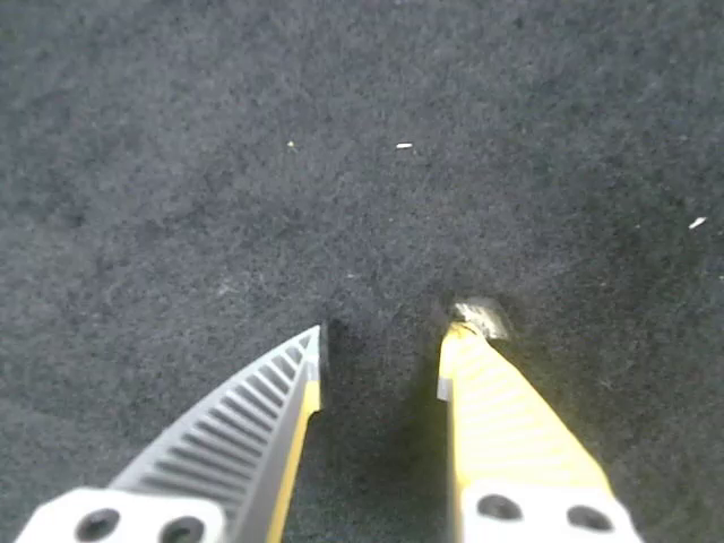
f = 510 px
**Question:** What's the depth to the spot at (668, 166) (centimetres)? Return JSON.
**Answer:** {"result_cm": 11.3}

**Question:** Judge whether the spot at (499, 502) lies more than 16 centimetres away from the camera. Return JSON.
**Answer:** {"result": false}

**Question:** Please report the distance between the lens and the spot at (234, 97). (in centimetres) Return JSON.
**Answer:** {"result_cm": 10.8}

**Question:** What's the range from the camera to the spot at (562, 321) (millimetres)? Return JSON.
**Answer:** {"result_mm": 120}

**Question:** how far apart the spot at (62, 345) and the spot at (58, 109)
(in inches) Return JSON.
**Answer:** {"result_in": 2.1}

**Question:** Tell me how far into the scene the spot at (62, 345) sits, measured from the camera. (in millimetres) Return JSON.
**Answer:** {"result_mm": 119}

